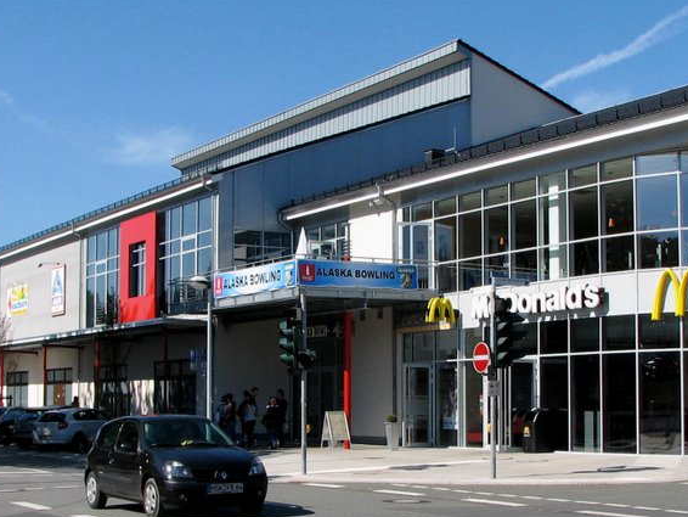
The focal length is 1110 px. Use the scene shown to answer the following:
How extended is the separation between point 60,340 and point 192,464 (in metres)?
37.8

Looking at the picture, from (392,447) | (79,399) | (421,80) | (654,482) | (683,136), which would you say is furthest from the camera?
(79,399)

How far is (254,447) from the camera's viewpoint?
36.3 meters

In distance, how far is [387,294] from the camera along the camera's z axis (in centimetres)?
3365

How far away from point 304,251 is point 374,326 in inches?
134

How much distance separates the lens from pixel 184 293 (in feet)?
137

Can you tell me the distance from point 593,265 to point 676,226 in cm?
248

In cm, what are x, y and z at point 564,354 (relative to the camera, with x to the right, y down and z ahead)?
(593, 259, 2981)

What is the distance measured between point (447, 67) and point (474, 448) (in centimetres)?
1568

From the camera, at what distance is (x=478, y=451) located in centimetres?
3135

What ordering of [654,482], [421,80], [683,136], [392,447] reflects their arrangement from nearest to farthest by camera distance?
[654,482], [683,136], [392,447], [421,80]

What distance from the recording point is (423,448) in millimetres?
33922

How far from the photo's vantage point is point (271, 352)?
4167 cm

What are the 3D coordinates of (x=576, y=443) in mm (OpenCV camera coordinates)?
(6199, 4922, 29413)

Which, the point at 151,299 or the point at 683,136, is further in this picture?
the point at 151,299

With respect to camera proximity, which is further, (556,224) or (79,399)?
(79,399)

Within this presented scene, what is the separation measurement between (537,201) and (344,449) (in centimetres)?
967

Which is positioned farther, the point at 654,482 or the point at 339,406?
the point at 339,406

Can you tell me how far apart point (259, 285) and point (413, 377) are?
5.75 m

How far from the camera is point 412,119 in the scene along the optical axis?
42173mm

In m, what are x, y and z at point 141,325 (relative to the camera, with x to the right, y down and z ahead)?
(-7.72, 2.55, 42.17)

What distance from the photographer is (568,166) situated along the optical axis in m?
30.7

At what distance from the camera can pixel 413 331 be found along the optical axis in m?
35.1
